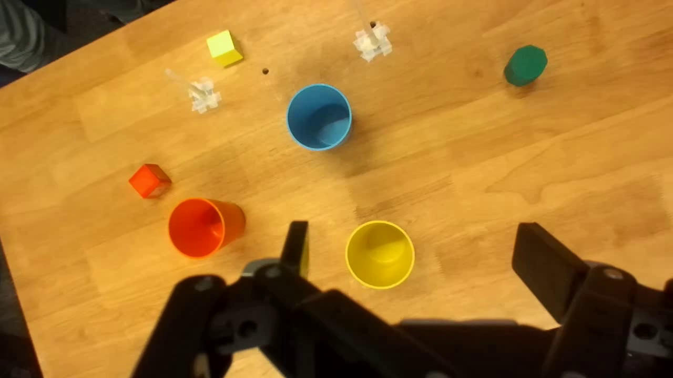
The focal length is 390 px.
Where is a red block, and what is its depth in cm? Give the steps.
Pixel: (150, 180)
Edges: (138, 168), (161, 194)
Span in the image = √((161 - 138)² + (194 - 168)²) = 35 px
Physical span ≈ 4.8 cm
Depth = focal length × physical span / span in the image = 390 × 4.8 / 35 = 53.5 cm
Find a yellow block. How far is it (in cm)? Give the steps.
Pixel: (225, 49)
Edges: (210, 56), (236, 44)
Span in the image = √((236 - 210)² + (56 - 44)²) = 29 px
Physical span ≈ 4.0 cm
Depth = focal length × physical span / span in the image = 390 × 4.0 / 29 = 53.8 cm
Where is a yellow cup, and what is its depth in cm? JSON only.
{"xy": [380, 255], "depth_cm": 51.7}
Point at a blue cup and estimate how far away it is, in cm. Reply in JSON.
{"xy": [318, 117], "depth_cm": 52.4}
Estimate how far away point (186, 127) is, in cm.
56.5
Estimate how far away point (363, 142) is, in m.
0.519
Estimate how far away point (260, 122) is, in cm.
54.5
